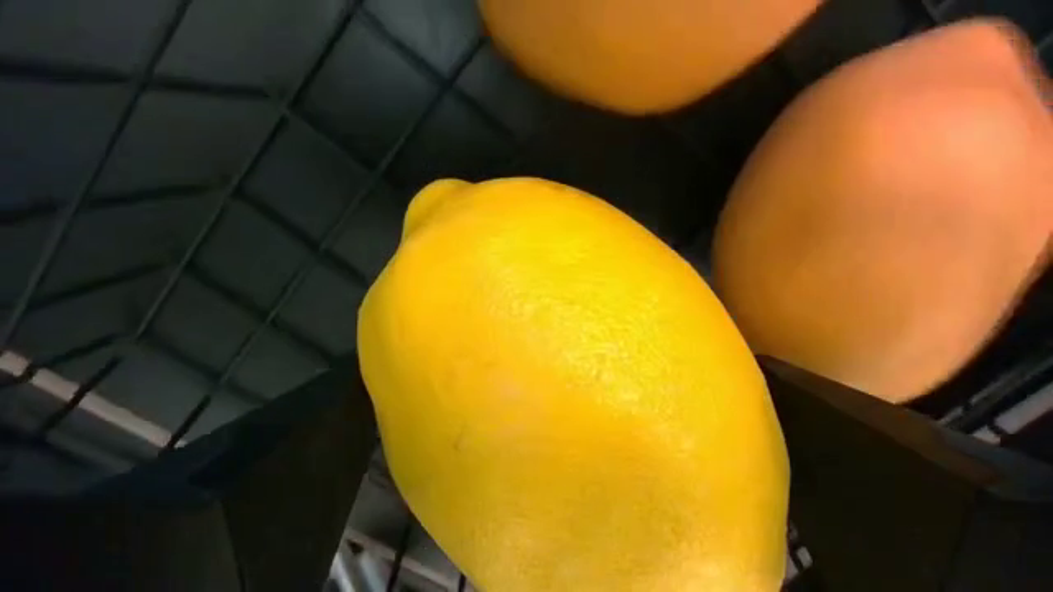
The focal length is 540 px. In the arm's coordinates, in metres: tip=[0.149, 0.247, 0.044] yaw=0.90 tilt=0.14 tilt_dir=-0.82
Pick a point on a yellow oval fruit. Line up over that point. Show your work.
Yellow oval fruit: pixel (560, 379)
Where the gripper would land: (583, 388)
Offset right in the image ≈ -0.005 m
Offset up in the image ≈ 0.023 m
Image right, in the arm's axes = (cos(yaw), sin(yaw)) = (cos(0.90), sin(0.90)) = (0.622, 0.783)
Image up, in the arm's axes = (-sin(yaw), cos(yaw)) = (-0.783, 0.622)
Move = offset right * image right + offset up * image up = -0.005 * (0.622, 0.783) + 0.023 * (-0.783, 0.622) = (-0.021, 0.010) m
New position = tip + move = (0.149, 0.247) + (-0.021, 0.010) = (0.128, 0.257) m
Length of the move = sqrt((-0.021)^2 + 0.010^2) = 0.023 m
Already lined up (within 0.02 m)? 0.023 >= 0.02, so no
